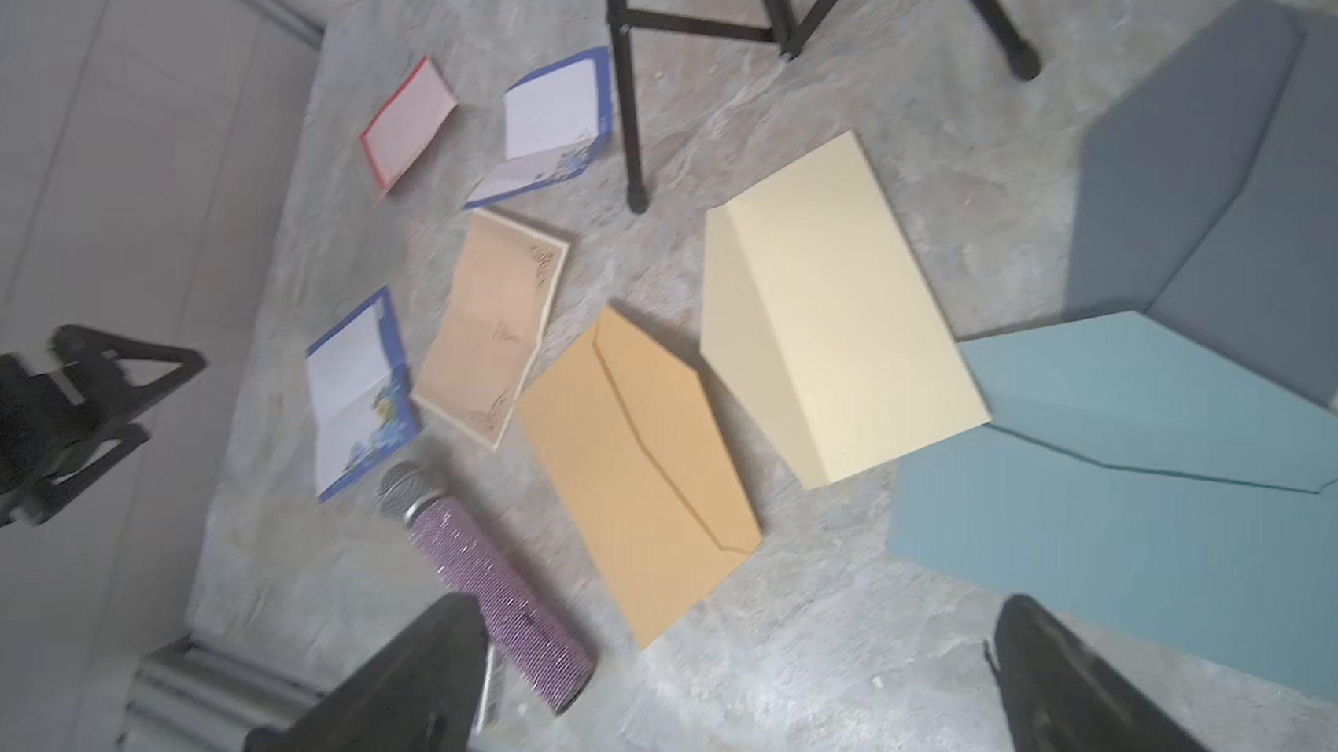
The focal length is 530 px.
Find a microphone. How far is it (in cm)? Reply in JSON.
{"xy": [527, 632], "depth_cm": 39.3}
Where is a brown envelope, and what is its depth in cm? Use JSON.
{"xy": [616, 415], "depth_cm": 43.9}
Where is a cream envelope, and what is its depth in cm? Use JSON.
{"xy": [831, 350], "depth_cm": 38.6}
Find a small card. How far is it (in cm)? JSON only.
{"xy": [558, 111], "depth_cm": 53.0}
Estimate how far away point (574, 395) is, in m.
0.46
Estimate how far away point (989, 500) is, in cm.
33.1
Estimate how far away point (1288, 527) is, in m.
0.28
